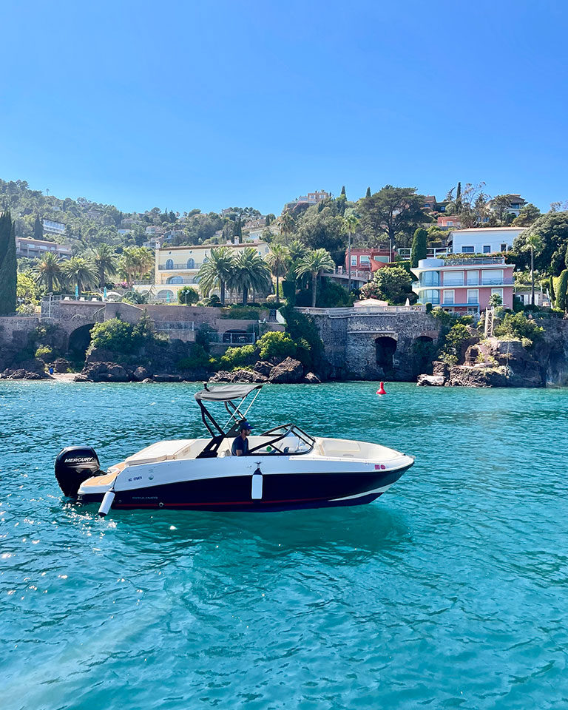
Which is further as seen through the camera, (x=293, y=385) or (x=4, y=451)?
(x=293, y=385)

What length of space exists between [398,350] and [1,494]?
53.3 meters

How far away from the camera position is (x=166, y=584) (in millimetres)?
11852

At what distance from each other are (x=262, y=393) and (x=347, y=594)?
3669 centimetres

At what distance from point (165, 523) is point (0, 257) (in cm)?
6774

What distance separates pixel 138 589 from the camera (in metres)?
11.6

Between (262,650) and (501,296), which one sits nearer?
(262,650)

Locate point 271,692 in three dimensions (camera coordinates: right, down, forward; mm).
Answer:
(-192, 5319, 8406)

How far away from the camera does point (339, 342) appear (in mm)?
67875

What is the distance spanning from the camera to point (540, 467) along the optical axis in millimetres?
22016

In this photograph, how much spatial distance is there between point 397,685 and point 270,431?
9273 mm

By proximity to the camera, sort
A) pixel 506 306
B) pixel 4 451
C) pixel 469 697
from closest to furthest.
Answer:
pixel 469 697
pixel 4 451
pixel 506 306

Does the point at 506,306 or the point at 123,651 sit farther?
the point at 506,306

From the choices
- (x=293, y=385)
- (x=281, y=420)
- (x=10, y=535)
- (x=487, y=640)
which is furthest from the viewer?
(x=293, y=385)

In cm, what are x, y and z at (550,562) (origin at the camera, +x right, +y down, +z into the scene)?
(646, 503, 1294)

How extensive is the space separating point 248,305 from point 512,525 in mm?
59245

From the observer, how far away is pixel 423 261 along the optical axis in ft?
234

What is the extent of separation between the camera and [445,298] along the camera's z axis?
69938 millimetres

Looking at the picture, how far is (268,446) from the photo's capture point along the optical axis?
16.6 meters

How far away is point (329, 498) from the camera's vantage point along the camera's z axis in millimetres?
15930

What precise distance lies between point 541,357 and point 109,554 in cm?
5735

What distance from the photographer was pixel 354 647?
955cm

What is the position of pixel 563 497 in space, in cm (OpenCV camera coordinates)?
(936, 477, 1789)
